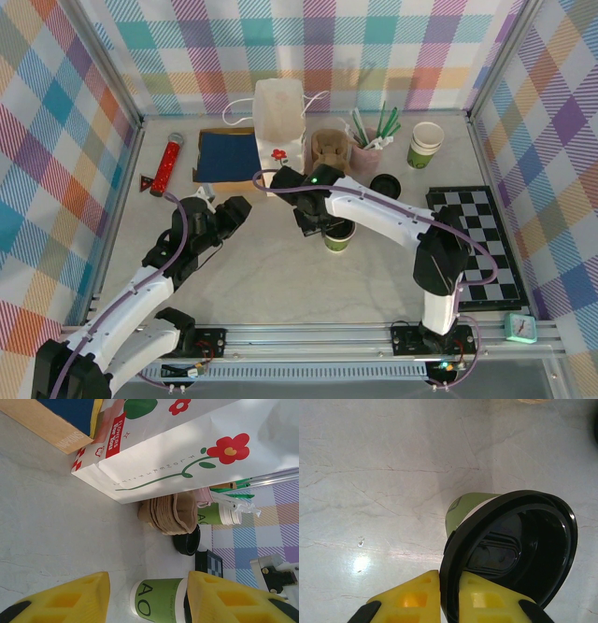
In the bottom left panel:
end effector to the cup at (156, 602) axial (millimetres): 117
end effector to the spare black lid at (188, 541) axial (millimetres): 352
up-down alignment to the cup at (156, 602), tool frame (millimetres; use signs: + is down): 169
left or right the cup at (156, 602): right
